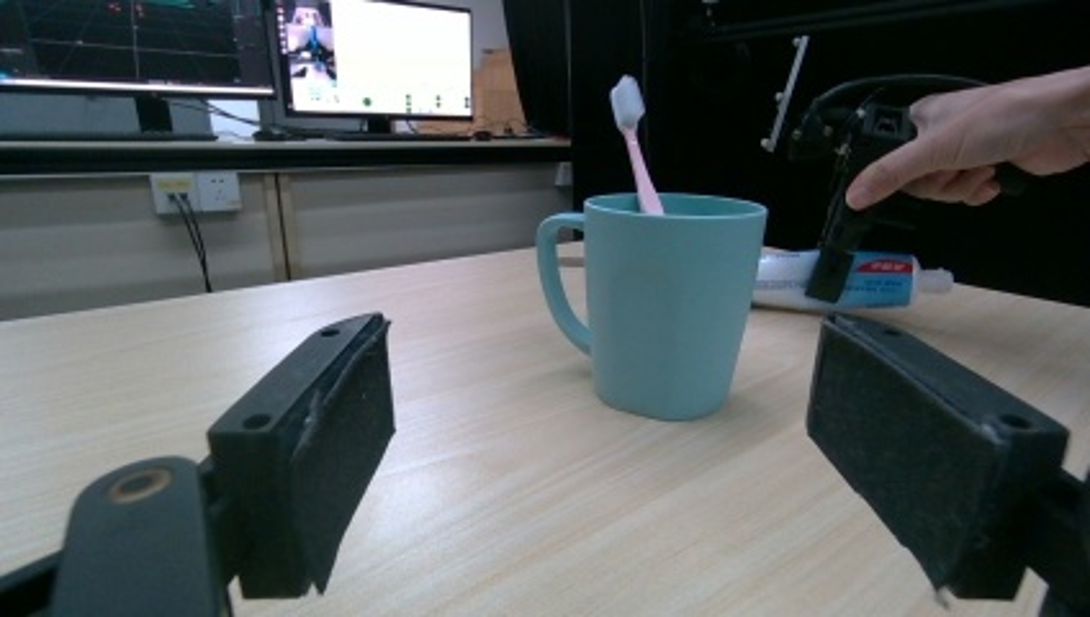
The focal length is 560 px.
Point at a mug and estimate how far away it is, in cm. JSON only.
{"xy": [661, 304], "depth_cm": 25.0}
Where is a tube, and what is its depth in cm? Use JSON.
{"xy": [849, 278], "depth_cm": 40.4}
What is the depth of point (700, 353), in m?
0.258
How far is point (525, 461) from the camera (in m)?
0.237
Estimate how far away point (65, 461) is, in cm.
23.2
